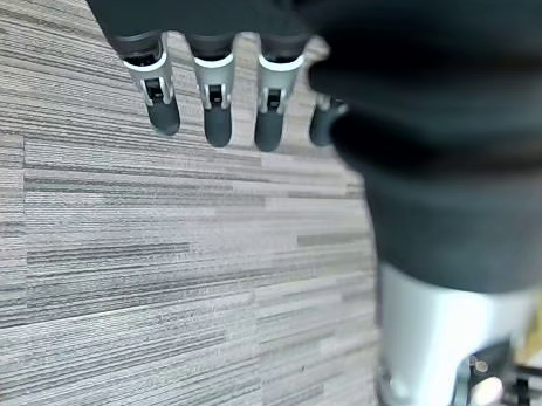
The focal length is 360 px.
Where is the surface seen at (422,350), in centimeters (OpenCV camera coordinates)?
(3.4, 3.3, 8.3)

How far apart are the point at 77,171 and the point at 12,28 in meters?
0.23

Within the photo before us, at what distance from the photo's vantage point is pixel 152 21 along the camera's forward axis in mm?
67

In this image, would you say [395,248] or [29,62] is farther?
[29,62]

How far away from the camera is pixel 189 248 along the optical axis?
0.69 metres

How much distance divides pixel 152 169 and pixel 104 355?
12.52 inches

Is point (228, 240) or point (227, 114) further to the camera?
point (228, 240)

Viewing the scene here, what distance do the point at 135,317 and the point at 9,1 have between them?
0.53 meters

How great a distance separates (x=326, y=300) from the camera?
36.46 inches

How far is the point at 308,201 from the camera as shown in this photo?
90.4 centimetres

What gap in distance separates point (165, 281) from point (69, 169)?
247 millimetres

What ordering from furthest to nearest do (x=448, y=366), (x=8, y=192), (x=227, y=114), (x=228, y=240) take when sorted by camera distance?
(x=228, y=240)
(x=8, y=192)
(x=227, y=114)
(x=448, y=366)

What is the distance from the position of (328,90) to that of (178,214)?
25.51 inches

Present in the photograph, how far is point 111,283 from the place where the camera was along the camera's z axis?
606 mm

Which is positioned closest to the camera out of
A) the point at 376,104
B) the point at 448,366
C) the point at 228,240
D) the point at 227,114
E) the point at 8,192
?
the point at 376,104

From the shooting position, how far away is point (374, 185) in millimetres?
57

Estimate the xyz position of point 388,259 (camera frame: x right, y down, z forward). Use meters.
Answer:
(0.023, 0.011, 0.071)

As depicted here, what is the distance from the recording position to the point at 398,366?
0.09m

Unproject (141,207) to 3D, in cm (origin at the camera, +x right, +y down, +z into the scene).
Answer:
(-22.6, 0.8, 63.6)

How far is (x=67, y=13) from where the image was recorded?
0.58 meters

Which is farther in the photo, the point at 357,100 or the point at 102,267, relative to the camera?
the point at 102,267

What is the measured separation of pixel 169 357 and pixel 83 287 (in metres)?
0.20

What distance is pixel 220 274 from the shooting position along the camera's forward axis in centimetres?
72.5
